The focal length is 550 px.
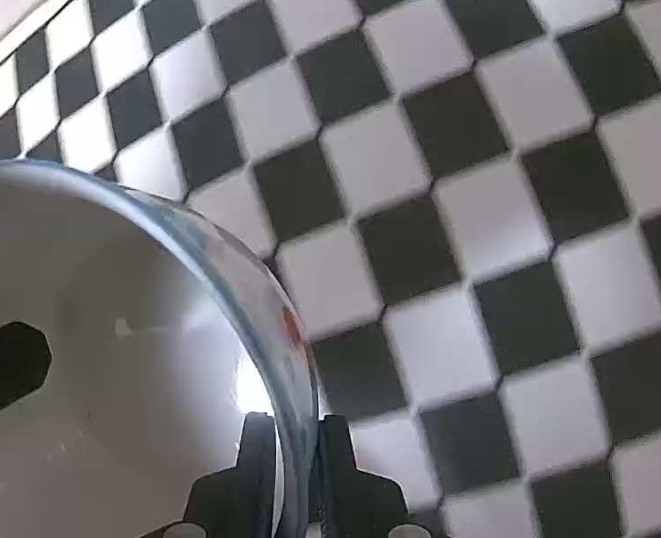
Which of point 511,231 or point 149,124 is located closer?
point 511,231

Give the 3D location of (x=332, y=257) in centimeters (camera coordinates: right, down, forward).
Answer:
(0.1, -0.6, 26.8)

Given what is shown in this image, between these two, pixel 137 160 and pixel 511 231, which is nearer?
pixel 511 231

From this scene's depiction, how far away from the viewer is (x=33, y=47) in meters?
0.34

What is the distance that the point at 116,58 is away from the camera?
1.028 ft

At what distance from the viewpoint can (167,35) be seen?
0.30 meters

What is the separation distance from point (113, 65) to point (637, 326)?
332 millimetres

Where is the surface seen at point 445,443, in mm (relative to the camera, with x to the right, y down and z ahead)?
(56, 83, 249)

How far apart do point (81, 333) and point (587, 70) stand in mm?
242

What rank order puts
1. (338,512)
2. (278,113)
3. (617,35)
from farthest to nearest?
(278,113) → (617,35) → (338,512)

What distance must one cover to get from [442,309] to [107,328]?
151 millimetres

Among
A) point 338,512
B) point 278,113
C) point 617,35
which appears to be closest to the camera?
point 338,512

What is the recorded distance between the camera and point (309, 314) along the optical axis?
0.27m

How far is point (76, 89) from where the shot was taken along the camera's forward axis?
0.32 m

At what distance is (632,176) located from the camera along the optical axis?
22.1 cm

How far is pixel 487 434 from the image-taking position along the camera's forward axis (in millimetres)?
243

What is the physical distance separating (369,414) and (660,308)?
0.490ft

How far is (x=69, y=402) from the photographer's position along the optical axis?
165 mm

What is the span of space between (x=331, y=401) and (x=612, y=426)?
139 mm

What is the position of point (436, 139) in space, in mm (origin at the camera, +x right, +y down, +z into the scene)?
(51, -62, 252)

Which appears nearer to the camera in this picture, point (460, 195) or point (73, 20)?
point (460, 195)

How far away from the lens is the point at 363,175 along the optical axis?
26.3 cm

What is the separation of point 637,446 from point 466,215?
0.451 ft
